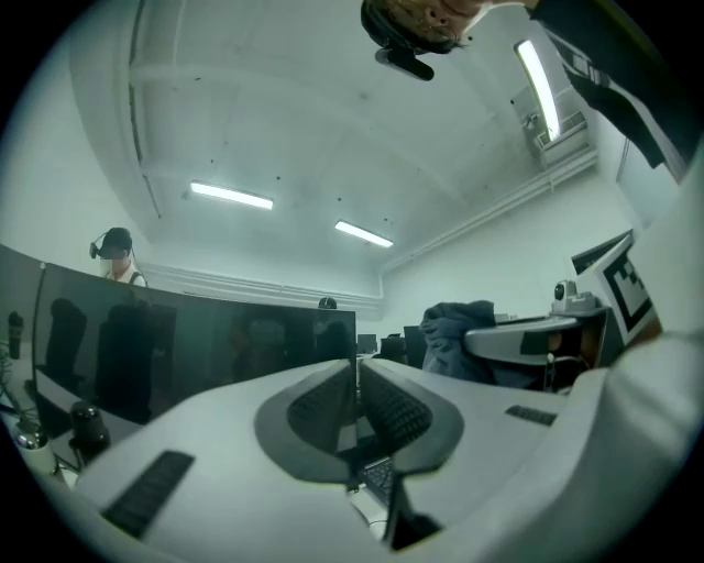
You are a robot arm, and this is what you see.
In camera coordinates, the spot at pixel (283, 143) has a depth of 1.75 m.
The estimated depth of the cloth @ (451, 337) from the camera is 0.14 m.
In camera coordinates, the spot at pixel (200, 263) has a depth of 2.34 m.
